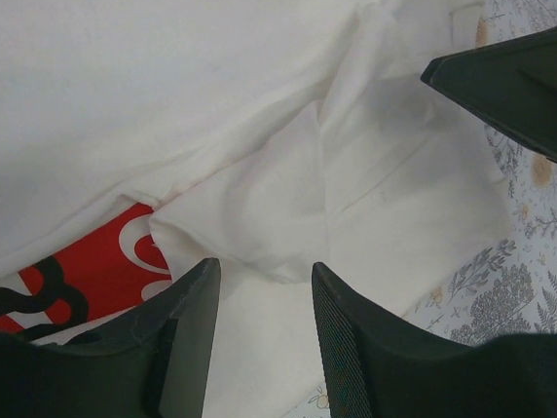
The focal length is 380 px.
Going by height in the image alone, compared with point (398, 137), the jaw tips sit lower.
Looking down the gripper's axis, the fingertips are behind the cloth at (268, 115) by 3.8 inches.
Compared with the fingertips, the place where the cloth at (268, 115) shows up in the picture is higher.
